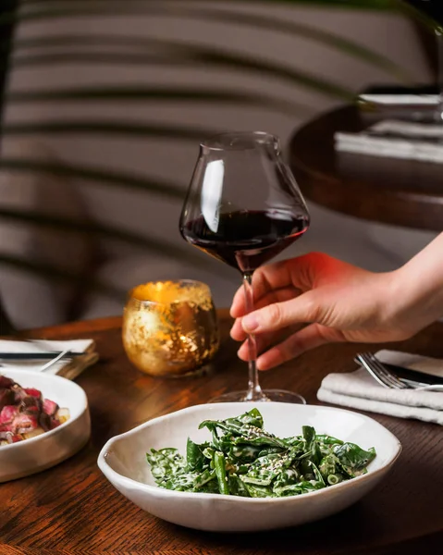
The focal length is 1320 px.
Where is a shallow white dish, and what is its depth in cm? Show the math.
Pixel: (237, 508)
Edge pixels: (104, 472), (398, 455)
Apparent span = sqrt((398 - 104)**2 + (472 - 455)**2) = 294 px
Actual span ~ 21.3 cm
Depth = focal length * actual span / apparent span = 1320 * 21.3 / 294 = 95.6 cm
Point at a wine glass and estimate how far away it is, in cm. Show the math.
Pixel: (244, 218)
Edge pixels: (237, 133), (259, 400)
Apparent span = sqrt((259 - 237)**2 + (400 - 133)**2) = 268 px
Actual span ~ 23.2 cm
Depth = focal length * actual span / apparent span = 1320 * 23.2 / 268 = 114.3 cm
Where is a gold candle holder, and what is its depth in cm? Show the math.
Pixel: (170, 327)
Edge pixels: (161, 376), (179, 280)
Apparent span = sqrt((179 - 161)**2 + (376 - 280)**2) = 98 px
Actual span ~ 9.1 cm
Depth = focal length * actual span / apparent span = 1320 * 9.1 / 98 = 122.6 cm
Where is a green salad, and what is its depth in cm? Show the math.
Pixel: (257, 462)
Edge pixels: (148, 462), (374, 456)
Apparent span = sqrt((374 - 148)**2 + (462 - 456)**2) = 226 px
Actual span ~ 16.5 cm
Depth = focal length * actual span / apparent span = 1320 * 16.5 / 226 = 96.4 cm
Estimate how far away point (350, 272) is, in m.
1.19
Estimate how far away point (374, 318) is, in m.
1.17
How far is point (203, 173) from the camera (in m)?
1.14
